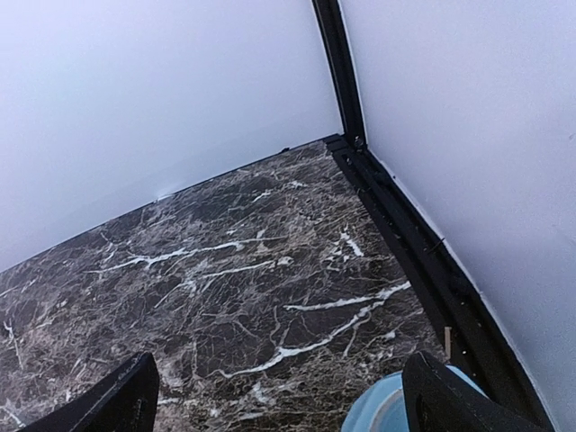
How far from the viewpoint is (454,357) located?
19.7 cm

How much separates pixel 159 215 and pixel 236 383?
0.310 meters

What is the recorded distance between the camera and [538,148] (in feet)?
0.451

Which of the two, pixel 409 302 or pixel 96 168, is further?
pixel 96 168

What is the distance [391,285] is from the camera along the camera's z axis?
0.262 meters

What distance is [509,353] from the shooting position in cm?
18.8

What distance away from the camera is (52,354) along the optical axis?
30.8cm

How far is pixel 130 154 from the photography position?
47.2cm

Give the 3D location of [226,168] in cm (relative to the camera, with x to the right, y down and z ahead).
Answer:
(-9.2, -8.3, 52.3)

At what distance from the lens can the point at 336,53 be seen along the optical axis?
1.349 ft

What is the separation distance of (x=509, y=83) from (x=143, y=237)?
18.39 inches

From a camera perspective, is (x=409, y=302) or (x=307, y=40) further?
(x=307, y=40)

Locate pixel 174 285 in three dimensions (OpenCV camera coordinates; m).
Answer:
(-0.123, 0.081, 0.342)

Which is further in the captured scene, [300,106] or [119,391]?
[300,106]

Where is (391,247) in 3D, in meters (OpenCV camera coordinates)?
(0.112, 0.030, 0.292)

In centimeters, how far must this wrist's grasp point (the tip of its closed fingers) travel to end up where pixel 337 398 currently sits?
14.6

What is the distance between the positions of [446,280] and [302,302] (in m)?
0.137

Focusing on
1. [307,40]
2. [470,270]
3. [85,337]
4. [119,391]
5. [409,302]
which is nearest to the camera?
[119,391]

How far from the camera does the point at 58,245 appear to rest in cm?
51.0

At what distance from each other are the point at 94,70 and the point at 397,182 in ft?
1.586

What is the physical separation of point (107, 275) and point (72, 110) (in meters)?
0.272

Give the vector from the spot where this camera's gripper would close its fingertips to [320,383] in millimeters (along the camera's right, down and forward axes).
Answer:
(32, 79, 122)

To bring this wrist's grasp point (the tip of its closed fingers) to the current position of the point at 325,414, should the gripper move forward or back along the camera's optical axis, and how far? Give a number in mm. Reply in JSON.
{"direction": "forward", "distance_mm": 103}

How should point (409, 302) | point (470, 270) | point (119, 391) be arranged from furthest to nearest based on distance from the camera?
point (470, 270), point (409, 302), point (119, 391)

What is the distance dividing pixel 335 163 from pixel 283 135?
124 millimetres

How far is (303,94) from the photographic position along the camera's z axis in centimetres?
46.6

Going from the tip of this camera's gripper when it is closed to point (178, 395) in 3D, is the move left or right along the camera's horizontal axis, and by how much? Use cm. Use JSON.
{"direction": "left", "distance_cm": 9.2}
